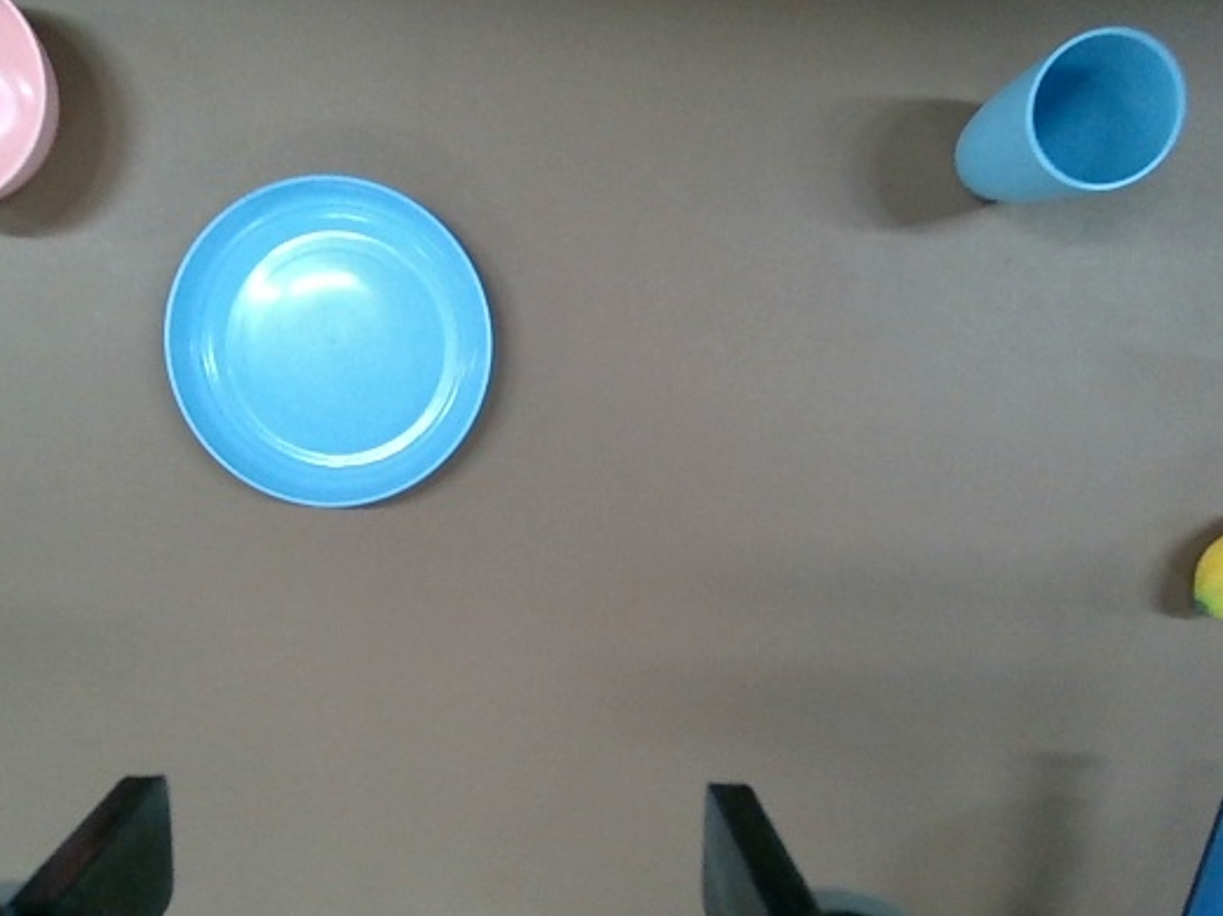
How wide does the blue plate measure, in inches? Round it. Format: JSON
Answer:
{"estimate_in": 8}
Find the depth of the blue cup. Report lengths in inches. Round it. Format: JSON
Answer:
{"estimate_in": 20}
